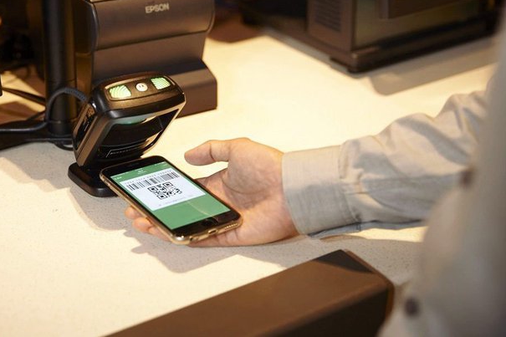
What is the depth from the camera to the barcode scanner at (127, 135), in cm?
96.5
